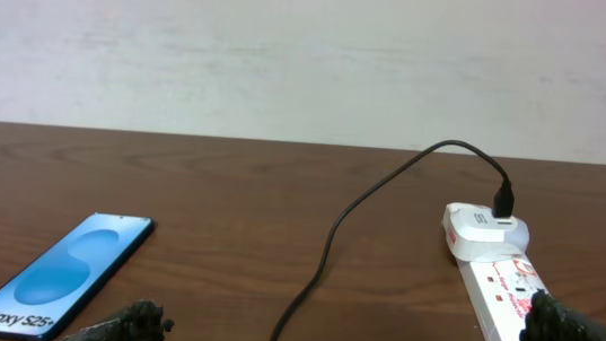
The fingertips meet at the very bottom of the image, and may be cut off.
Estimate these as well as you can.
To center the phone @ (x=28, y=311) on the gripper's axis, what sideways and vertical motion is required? 24.4cm to the left, 12.7cm down
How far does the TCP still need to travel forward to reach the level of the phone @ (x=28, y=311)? 15.2cm
